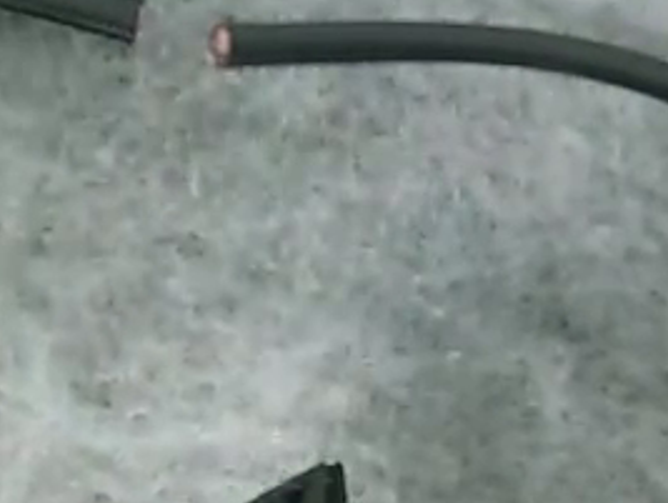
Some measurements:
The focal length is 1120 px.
**please estimate depth for the surface at (198, 18)
(Unit: centimetres)**
13.8 cm

**How far back from the lens is the surface at (48, 274)? (Unit: centimetres)**
14.0 cm

**In the actual world, the surface at (619, 284) is how far from the surface at (198, 18)? (Unit: centimetres)**
6.0 cm

**Report the depth value at the surface at (491, 289). (Unit: centimetres)**
13.8 cm

**Could you estimate how far the surface at (564, 374) is from the camera? (Unit: centimetres)**
13.8 cm

